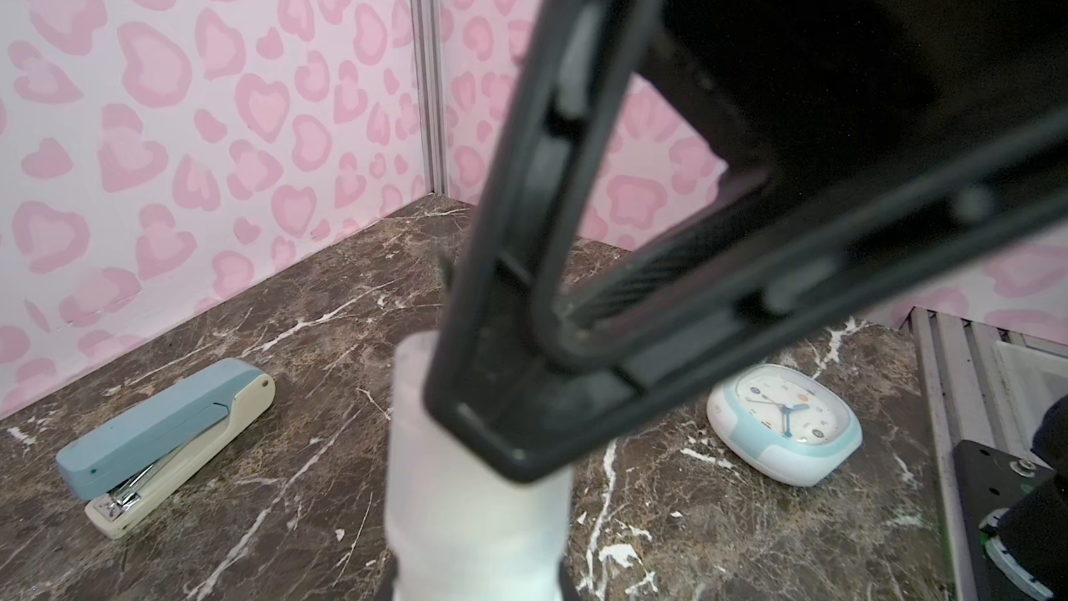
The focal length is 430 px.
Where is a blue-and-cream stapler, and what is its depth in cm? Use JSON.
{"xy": [124, 467], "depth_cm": 30.5}
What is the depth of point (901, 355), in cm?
44.5
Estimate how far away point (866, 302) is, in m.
0.04
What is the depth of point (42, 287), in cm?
43.0
